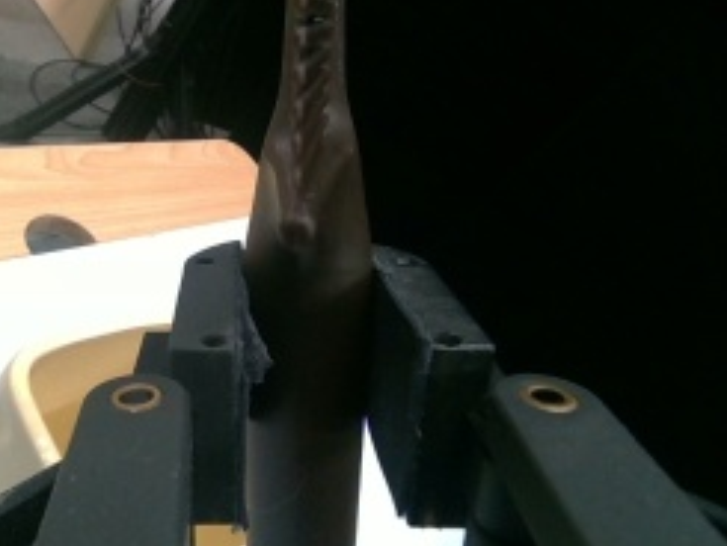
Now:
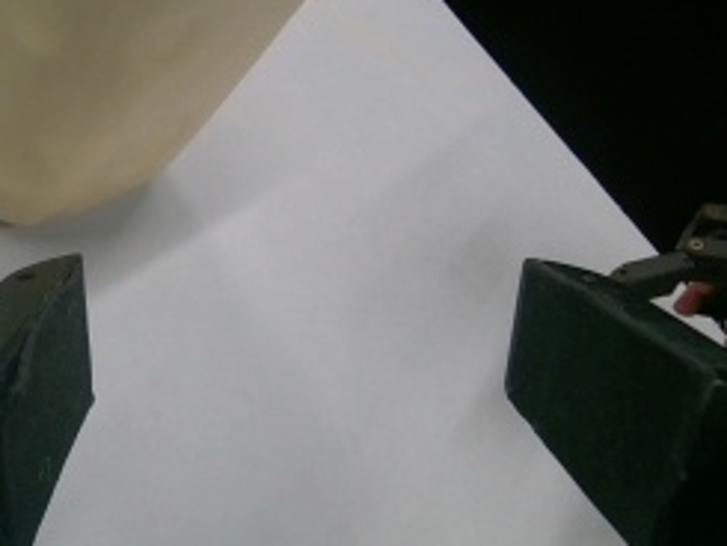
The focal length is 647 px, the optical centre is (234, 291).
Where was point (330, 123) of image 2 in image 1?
hidden
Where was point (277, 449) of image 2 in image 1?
out of view
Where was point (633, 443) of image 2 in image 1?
on the gripper
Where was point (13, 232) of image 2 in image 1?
out of view
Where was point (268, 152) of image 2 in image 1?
out of view
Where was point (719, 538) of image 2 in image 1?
on the gripper
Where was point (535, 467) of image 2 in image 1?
out of view
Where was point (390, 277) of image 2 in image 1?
out of view
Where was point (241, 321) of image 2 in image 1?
out of view
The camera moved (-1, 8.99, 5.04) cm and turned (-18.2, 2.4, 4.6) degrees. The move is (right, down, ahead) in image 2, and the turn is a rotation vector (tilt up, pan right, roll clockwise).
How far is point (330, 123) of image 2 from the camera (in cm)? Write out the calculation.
Same point in image 1: hidden, so can't triangulate
Estimated depth: about 32.4 cm
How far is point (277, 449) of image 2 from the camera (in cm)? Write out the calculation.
Same point in image 1: out of view, so can't triangulate
Estimated depth: about 22.0 cm
